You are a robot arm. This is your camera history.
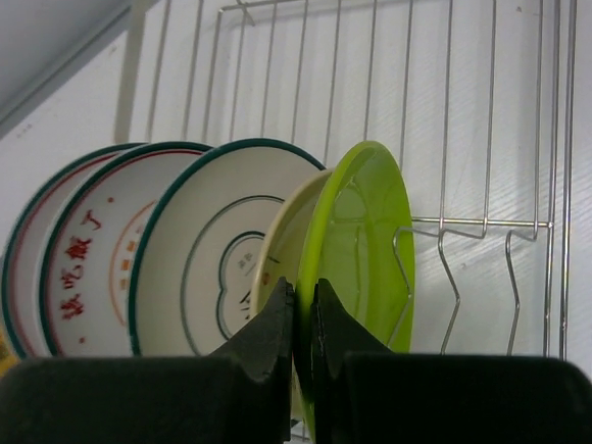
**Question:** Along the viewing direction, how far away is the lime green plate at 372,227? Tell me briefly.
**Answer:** That's 0.213m.

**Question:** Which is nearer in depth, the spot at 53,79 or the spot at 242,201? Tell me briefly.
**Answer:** It's the spot at 242,201.

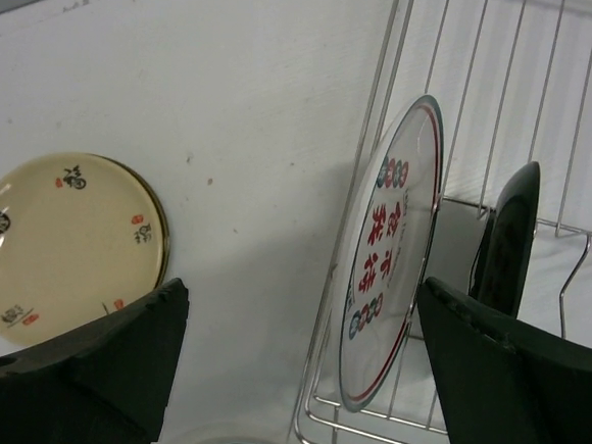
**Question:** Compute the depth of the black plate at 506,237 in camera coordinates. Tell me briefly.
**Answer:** The camera is 0.190m from the black plate at 506,237.

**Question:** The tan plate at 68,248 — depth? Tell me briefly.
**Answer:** It's 0.309m away.

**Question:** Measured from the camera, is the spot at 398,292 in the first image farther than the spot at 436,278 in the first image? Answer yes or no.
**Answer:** no

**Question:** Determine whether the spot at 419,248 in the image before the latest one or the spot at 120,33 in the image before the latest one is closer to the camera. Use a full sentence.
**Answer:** It looks like the spot at 419,248 in the image before the latest one is nearer.

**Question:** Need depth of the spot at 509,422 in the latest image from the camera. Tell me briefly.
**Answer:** About 0.081m.

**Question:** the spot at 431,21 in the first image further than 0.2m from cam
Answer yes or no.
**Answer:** yes

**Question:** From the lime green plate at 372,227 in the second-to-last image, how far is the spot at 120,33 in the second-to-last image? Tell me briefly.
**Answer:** 0.388m or so.

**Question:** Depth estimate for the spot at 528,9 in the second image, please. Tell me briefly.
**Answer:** That's 0.327m.

